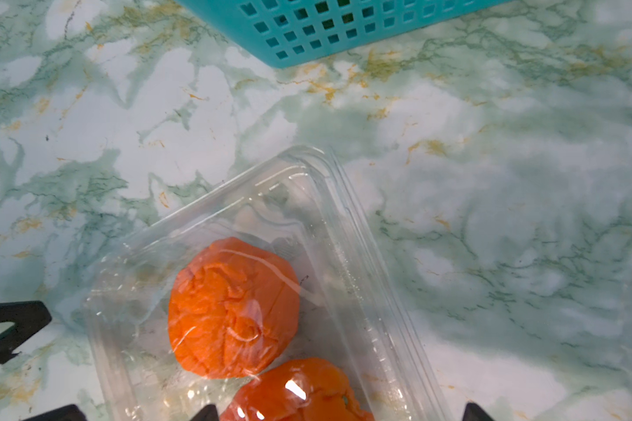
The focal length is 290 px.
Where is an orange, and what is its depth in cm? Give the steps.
Location: (233, 311)
Endpoints: (169, 305), (298, 310)
Span in the image = sqrt((298 - 169)**2 + (310 - 305)**2) = 129 px
Physical span ~ 6.7 cm
Depth = focal length * physical span / span in the image = 290 * 6.7 / 129 = 15.1 cm
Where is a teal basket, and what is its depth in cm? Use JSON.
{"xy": [291, 30], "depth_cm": 15.7}
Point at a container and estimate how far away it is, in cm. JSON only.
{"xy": [288, 207], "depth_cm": 19.2}
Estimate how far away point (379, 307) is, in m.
0.175
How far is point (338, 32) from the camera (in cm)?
16.6
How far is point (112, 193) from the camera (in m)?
0.223
